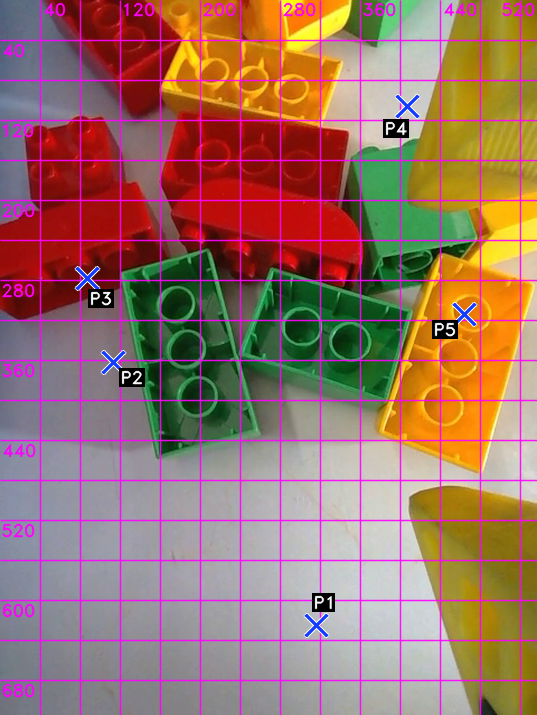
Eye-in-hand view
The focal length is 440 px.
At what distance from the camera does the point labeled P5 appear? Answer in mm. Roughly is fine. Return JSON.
{"answer_mm": 140}
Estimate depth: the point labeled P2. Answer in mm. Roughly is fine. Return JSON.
{"answer_mm": 163}
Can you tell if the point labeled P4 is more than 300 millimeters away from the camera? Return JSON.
{"answer": false}
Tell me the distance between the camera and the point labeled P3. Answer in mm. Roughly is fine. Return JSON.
{"answer_mm": 156}
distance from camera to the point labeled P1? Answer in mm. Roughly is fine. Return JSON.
{"answer_mm": 138}
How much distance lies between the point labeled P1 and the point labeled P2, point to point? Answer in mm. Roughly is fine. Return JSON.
{"answer_mm": 113}
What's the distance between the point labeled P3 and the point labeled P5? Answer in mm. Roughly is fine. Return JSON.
{"answer_mm": 129}
